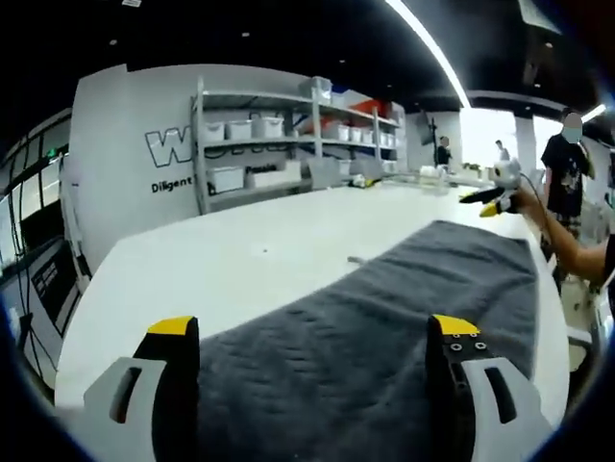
If you measured straight from the metal shelf at pixel (259,141) to the towel at pixel (384,327) with a ruler, what would you get? Use metres. Just the number. 2.265
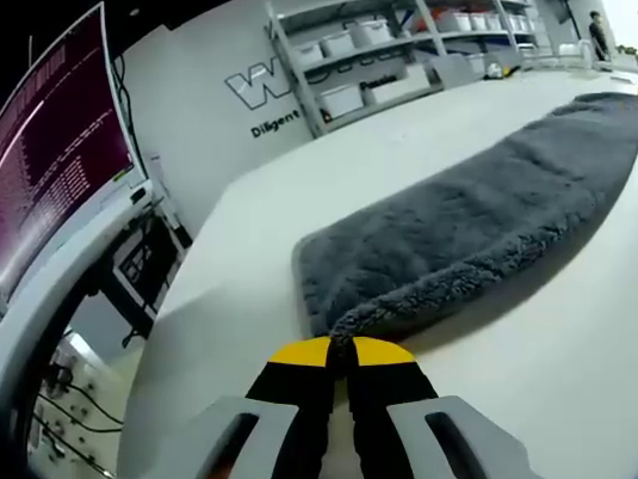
If you measured straight from pixel (150,110) to the towel at pixel (477,221) with a ruler, what would you get? Use metres. Just the number. 2.922
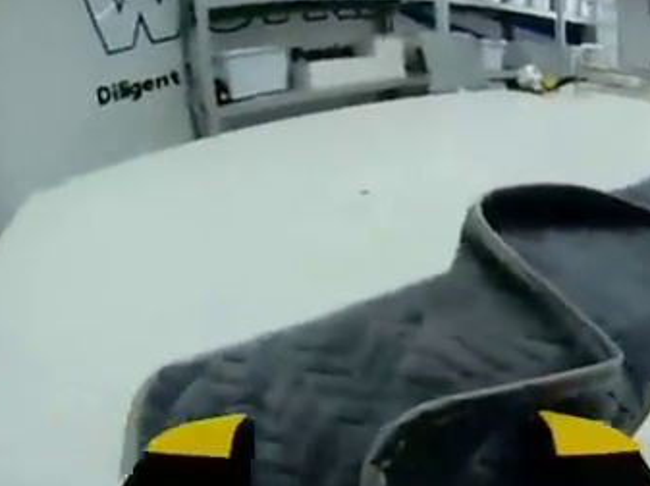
If you measured straight from the grey quilted towel at pixel (533,282) to the white table at pixel (245,224) with a ruler, what would you get? Use metres. Just the number. 0.273
